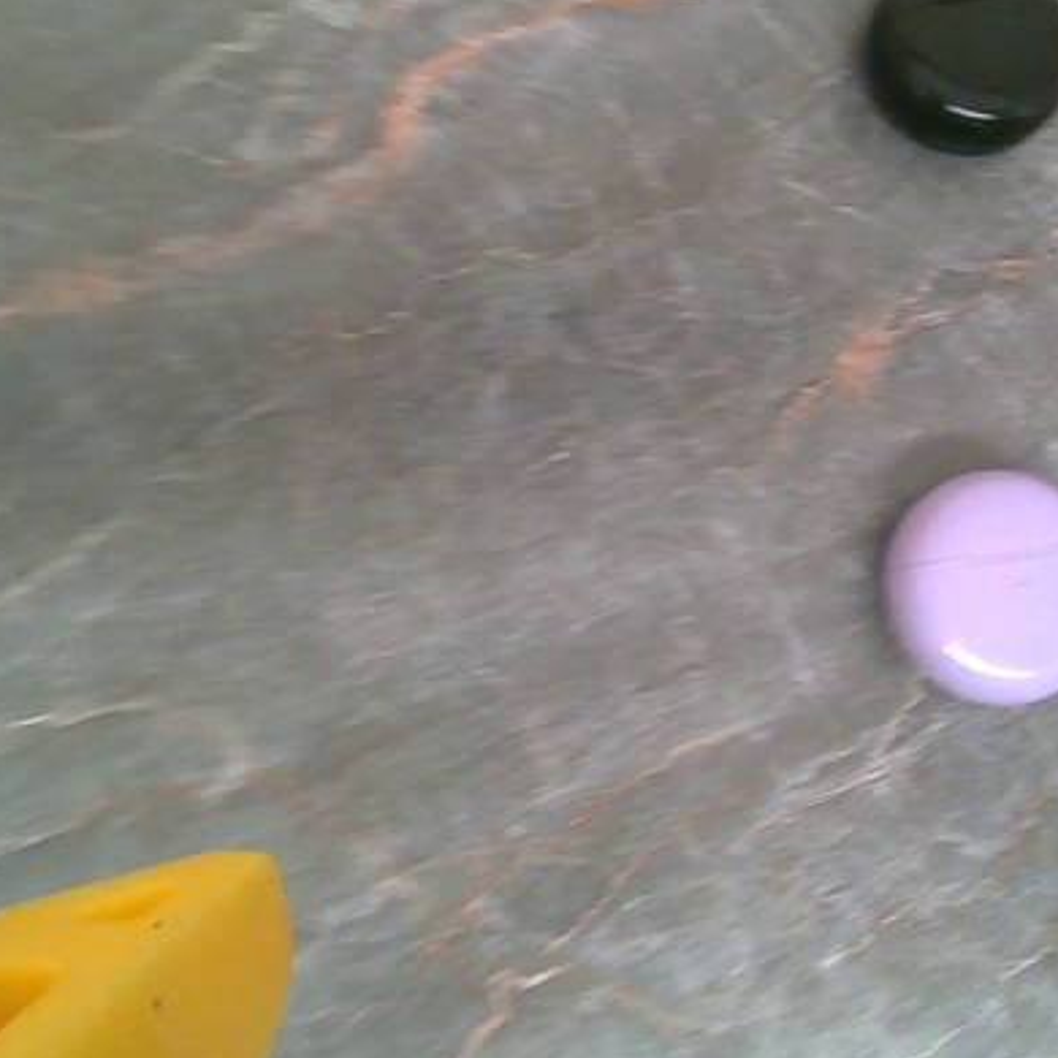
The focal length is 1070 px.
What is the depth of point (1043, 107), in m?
0.242
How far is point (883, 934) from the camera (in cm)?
22.3
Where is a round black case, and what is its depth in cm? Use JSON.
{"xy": [969, 47], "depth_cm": 23.8}
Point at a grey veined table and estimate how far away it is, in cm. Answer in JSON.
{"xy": [354, 535], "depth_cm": 21.5}
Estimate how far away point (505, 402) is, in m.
0.225
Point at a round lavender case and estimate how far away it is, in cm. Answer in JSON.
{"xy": [999, 587], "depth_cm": 22.0}
